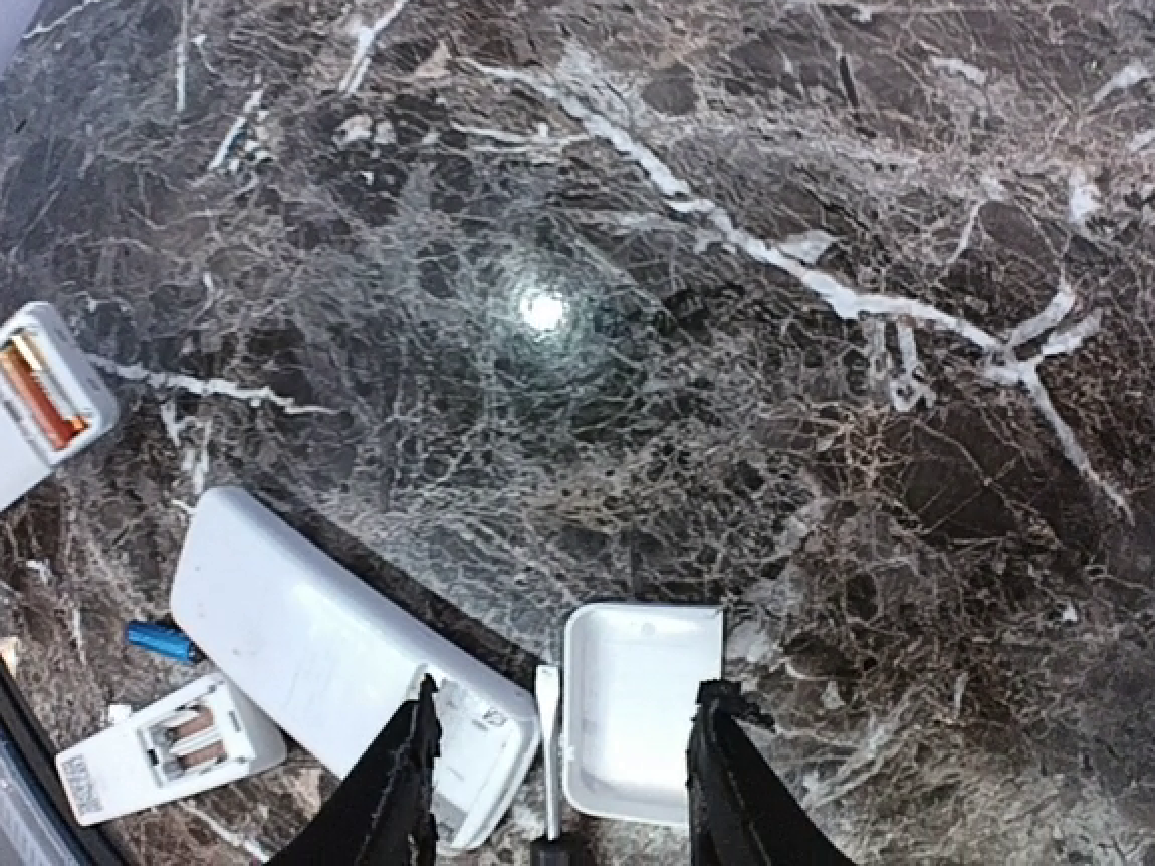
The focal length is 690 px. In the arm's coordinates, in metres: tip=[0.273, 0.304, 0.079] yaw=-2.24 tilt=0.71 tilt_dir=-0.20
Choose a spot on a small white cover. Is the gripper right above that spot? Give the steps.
Small white cover: at (639, 708)
Spot straight below the gripper: (663, 649)
Gap right in the picture ~ -0.006 m
Gap up in the picture ~ -0.015 m
Picture right, in the arm's axes = (cos(yaw), sin(yaw)) = (cos(-2.24), sin(-2.24)) = (-0.620, -0.784)
Picture up, in the arm's axes = (-sin(yaw), cos(yaw)) = (0.784, -0.620)
Move = gap right * picture right + gap up * picture up = -0.006 * (-0.620, -0.784) + (-0.015) * (0.784, -0.620) = (-0.008, 0.014) m
New position = tip + move = (0.273, 0.304) + (-0.008, 0.014) = (0.265, 0.318) m
Length of the move = sqrt((-0.008)**2 + 0.014**2) = 0.016 m
Lined up (within 0.02 m)? 0.016 < 0.02, so yes
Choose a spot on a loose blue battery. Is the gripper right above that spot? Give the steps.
Loose blue battery: at (159, 643)
Spot straight below the gripper: (663, 649)
Gap right in the picture ~ -0.184 m
Gap up in the picture ~ -0.021 m
Picture right, in the arm's axes = (cos(yaw), sin(yaw)) = (cos(-2.24), sin(-2.24)) = (-0.620, -0.784)
Picture up, in the arm's axes = (-sin(yaw), cos(yaw)) = (0.784, -0.620)
Move = gap right * picture right + gap up * picture up = -0.184 * (-0.620, -0.784) + (-0.021) * (0.784, -0.620) = (0.098, 0.157) m
New position = tip + move = (0.273, 0.304) + (0.098, 0.157) = (0.371, 0.461) m
Length of the move = sqrt(0.098**2 + 0.157**2) = 0.185 m
Lined up (within 0.02 m)? 0.185 >= 0.02, so no
